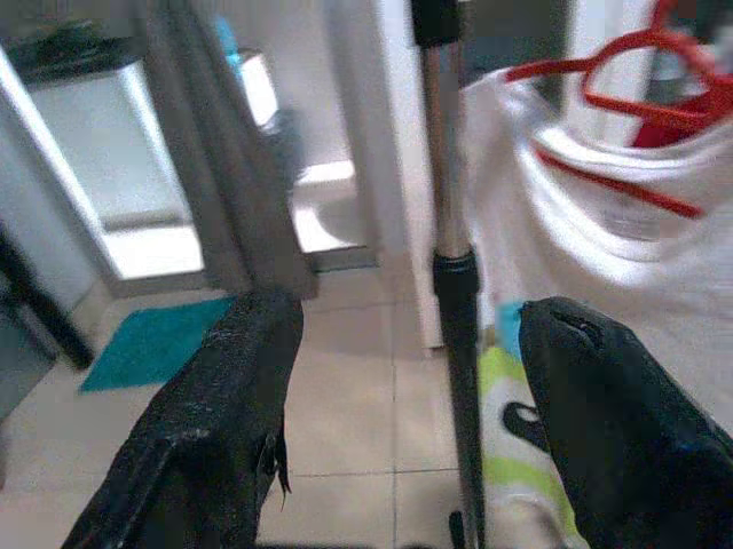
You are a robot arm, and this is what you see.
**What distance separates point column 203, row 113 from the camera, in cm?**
107.4 centimetres

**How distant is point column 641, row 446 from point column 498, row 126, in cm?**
27.8 centimetres

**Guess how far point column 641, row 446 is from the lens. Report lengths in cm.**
6.4 centimetres

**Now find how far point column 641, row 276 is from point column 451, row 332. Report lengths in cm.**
11.8 centimetres

